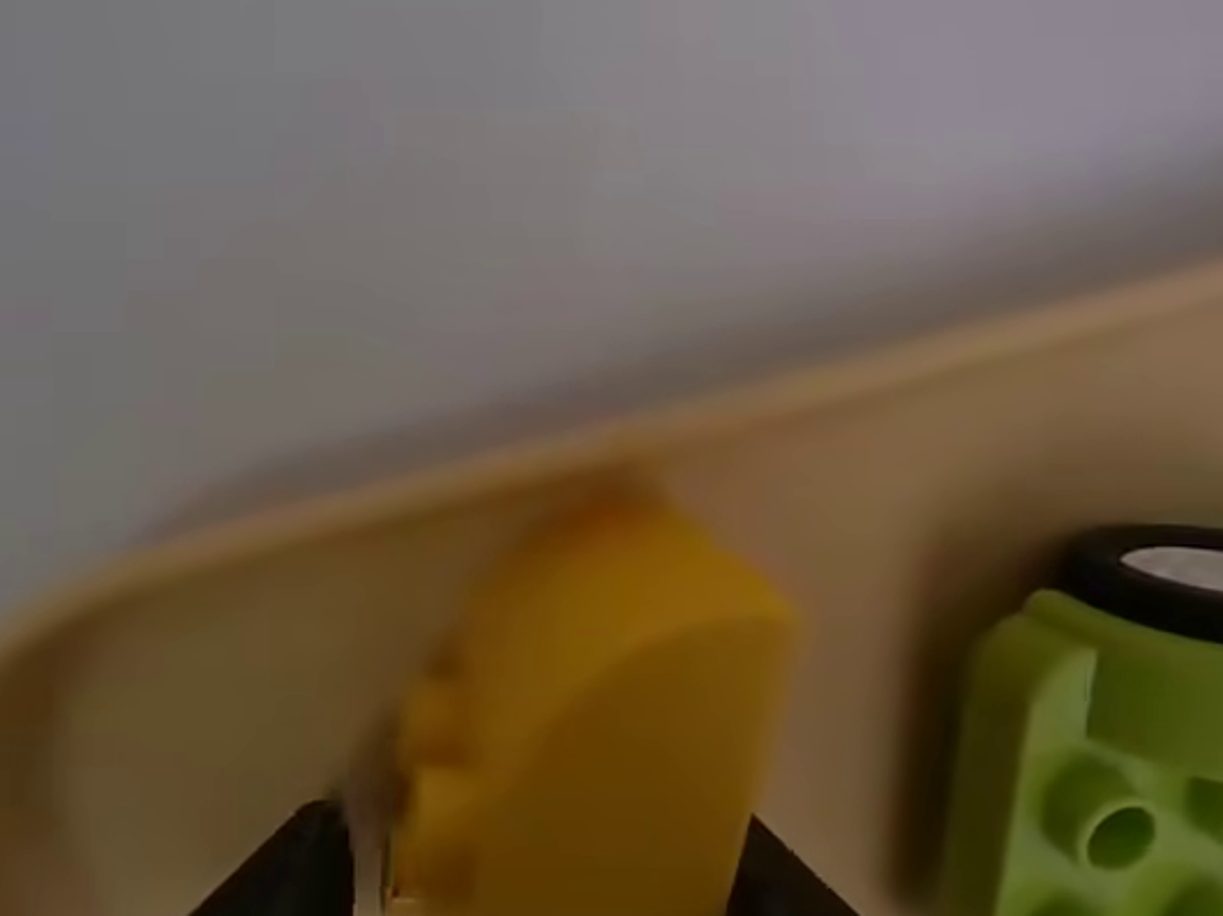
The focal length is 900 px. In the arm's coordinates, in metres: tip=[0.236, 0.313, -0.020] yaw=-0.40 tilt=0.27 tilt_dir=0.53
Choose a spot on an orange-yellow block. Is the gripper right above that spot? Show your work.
Orange-yellow block: pixel (614, 815)
Going straight down, the gripper lands at: (520, 852)
Error right in the image ≈ 0.004 m
Error up in the image ≈ 0.018 m
Image right, in the arm's axes = (cos(yaw), sin(yaw)) = (cos(-0.40), sin(-0.40)) = (0.921, -0.389)
Image up, in the arm's axes = (-sin(yaw), cos(yaw)) = (0.389, 0.921)
Move = error right · image right + error up · image up = 0.004 · (0.921, -0.389) + 0.018 · (0.389, 0.921) = (0.011, 0.015) m
Goal = tip + move = (0.236, 0.313) + (0.011, 0.015) = (0.247, 0.328) m
Length of the move = √(0.011² + 0.015²) = 0.019 m
Lined up (within 0.02 m)? 0.019 < 0.02, so yes
